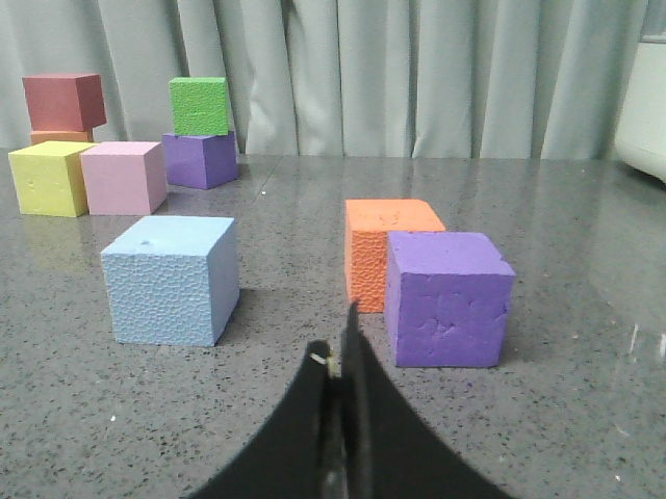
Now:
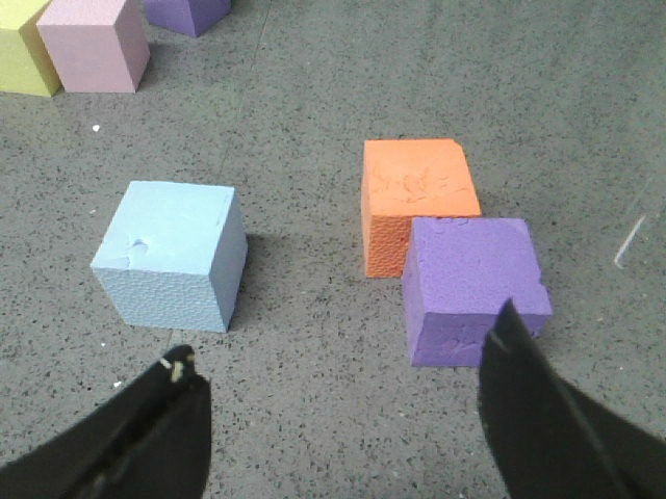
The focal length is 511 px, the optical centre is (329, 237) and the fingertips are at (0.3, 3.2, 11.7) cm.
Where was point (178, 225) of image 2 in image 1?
[182, 234]
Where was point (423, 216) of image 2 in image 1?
[396, 230]
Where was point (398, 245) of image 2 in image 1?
[377, 269]
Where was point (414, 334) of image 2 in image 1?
[395, 323]
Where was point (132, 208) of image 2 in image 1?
[143, 227]
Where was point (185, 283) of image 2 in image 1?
[184, 269]
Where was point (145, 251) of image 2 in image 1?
[150, 246]
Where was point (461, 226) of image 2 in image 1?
[430, 235]
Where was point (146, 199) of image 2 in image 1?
[155, 222]
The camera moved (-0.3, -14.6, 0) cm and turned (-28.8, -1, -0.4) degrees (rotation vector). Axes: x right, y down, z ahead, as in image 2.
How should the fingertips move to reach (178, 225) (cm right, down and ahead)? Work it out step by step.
Same point in image 1: (182, 234)
Lens distortion: small
Corrected for the turn = (182, 234) rotated by (28.8, 1, 0.4) degrees = (172, -48)
Disparity in y = -48 - 225 = -273 px
Pixels from centre = -48 - 237 = -285 px
Depth = (focal length × move down - pixels from centre × move ahead) / disparity = (511 × (-14.6) - (-285) × 0) / (-273) = (-7460.6 - 0) / (-273) = -7460.6 / (-273) = 27.3 cm
Right of the camera = (x - centre x) × depth / focal length = (178 - 329) × 27.3 / 511 = -8.1 cm
Down from the camera = (y - centre y) × depth / focal length = (225 - 237) × 27.3 / 511 = -0.6 cm
Offset = (right, down, depth) - fingertips = (-8.1, -0.6, 27.3) - (0.3, 3.2, 11.7) = (-8.4, -3.8, 15.6) cm
Between the fingers? no
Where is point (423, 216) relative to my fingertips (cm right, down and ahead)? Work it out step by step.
Same point in image 1: (396, 230)
Lens distortion: small
Corrected for the turn = (396, 230) rotated by (28.8, 1, 0.4) degrees = (417, -53)
Disparity in y = -53 - 216 = -269 px
Pixels from centre = -53 - 237 = -290 px
Depth = (focal length × move down - pixels from centre × move ahead) / disparity = (511 × (-14.6) - (-290) × 0) / (-269) = (-7460.6 - 0) / (-269) = -7460.6 / (-269) = 27.7 cm
Right of the camera = (x - centre x) × depth / focal length = (423 - 329) × 27.7 / 511 = 5.1 cm
Down from the camera = (y - centre y) × depth / focal length = (216 - 237) × 27.7 / 511 = -1.1 cm
Offset = (right, down, depth) - fingertips = (5.1, -1.1, 27.7) - (0.3, 3.2, 11.7) = (4.8, -4.3, 16.0) cm
Between the fingers? no
